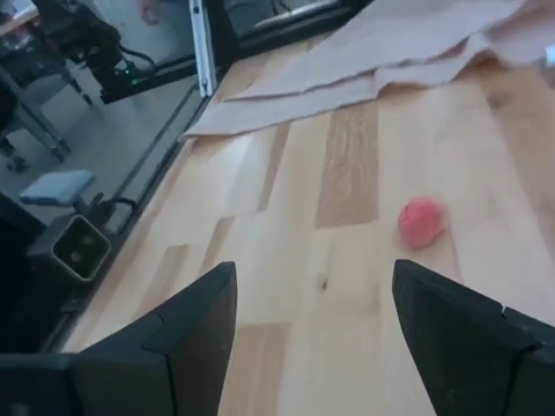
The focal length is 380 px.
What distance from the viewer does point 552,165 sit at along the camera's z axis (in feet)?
0.759

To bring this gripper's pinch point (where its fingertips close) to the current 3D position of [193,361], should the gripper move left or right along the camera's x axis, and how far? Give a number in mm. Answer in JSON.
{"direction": "left", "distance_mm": 26}

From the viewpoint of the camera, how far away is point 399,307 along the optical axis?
101mm

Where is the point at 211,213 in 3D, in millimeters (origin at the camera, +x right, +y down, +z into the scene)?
(-59, 5, 332)

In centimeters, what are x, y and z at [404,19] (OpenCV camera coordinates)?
(15.5, -23.1, 45.5)

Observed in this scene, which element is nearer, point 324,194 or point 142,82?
point 324,194

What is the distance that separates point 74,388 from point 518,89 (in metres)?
0.355

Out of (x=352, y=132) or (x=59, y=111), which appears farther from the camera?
(x=59, y=111)

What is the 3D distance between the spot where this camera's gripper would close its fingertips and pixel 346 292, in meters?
0.120

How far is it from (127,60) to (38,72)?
10.595 ft

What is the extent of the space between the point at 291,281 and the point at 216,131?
0.794 ft

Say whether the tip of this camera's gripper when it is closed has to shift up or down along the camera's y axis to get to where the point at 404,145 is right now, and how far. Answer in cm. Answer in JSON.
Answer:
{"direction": "up", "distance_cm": 7.0}

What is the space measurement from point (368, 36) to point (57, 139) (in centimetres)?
329.9

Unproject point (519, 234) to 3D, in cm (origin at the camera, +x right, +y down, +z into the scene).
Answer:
(13.5, 1.5, 20.7)

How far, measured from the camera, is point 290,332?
0.708 feet

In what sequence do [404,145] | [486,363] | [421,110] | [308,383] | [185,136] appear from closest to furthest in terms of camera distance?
[486,363] < [308,383] < [404,145] < [421,110] < [185,136]

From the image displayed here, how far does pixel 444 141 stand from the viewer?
0.285 m

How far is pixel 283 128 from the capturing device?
1.287 ft

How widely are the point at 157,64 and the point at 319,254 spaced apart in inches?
23.80

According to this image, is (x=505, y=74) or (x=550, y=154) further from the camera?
(x=505, y=74)

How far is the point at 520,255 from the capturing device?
0.647 feet

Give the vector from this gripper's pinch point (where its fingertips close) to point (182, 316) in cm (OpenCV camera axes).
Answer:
(-2.9, 0.2, -3.8)

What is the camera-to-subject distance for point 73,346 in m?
0.273

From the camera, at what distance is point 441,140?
0.287m

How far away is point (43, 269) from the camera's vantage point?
0.285 m

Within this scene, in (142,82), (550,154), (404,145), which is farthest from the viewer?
(142,82)

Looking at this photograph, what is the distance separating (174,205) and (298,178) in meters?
0.128
